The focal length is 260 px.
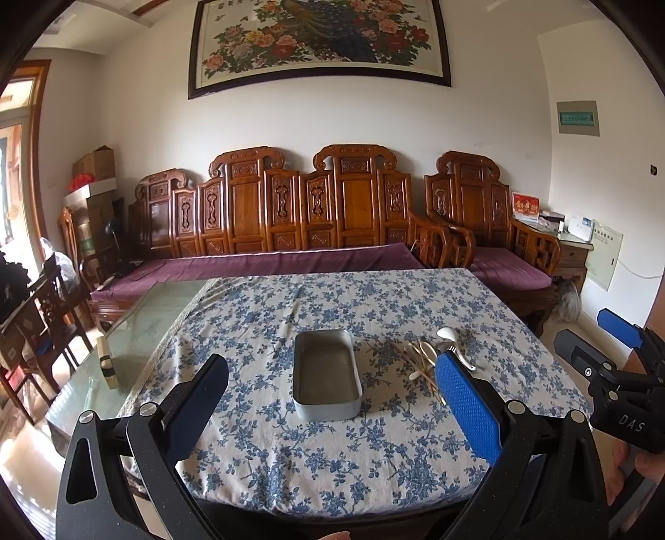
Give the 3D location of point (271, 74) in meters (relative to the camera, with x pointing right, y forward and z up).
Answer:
(-0.391, 1.208, 1.348)

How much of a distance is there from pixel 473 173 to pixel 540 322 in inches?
42.39

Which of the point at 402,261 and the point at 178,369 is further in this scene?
the point at 402,261

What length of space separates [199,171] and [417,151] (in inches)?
58.67

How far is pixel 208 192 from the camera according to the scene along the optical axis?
1.495 metres

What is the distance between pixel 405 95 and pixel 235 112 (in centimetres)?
112.5

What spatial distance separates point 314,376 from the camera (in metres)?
0.513

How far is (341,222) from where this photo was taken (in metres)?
1.543

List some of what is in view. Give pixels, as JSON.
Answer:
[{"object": "small block", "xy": [106, 360]}]

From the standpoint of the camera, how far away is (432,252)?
119.0cm

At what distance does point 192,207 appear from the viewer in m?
1.516

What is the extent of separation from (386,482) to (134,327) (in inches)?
33.24

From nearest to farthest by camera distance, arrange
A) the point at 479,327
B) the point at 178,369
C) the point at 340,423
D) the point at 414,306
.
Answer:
1. the point at 340,423
2. the point at 178,369
3. the point at 479,327
4. the point at 414,306

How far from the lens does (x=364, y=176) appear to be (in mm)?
1480

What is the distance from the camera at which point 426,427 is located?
381 millimetres

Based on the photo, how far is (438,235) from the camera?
1.164 m

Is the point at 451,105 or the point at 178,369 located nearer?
the point at 178,369

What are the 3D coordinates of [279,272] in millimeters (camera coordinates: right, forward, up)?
(-262, 1262, 53)
